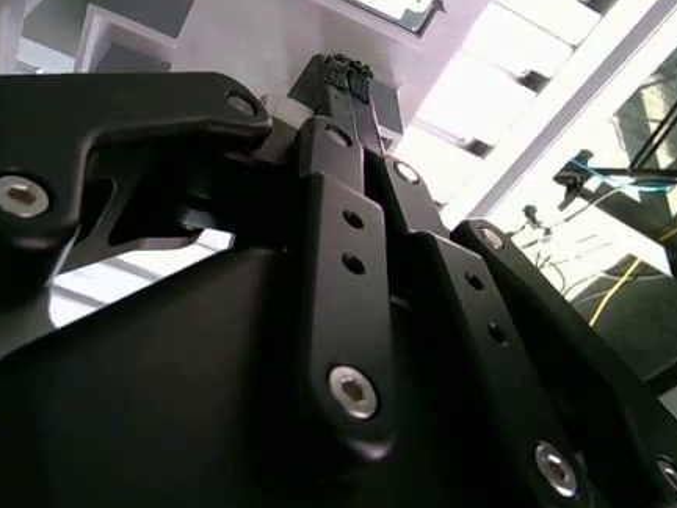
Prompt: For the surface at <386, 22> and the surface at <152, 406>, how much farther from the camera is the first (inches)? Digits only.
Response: 7.0

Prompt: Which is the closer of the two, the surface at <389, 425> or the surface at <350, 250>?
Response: surface at <389, 425>

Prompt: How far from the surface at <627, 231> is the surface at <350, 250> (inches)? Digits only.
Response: 55.3

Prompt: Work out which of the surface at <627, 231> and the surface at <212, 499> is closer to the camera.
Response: surface at <212, 499>

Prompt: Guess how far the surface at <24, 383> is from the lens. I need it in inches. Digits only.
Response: 2.3

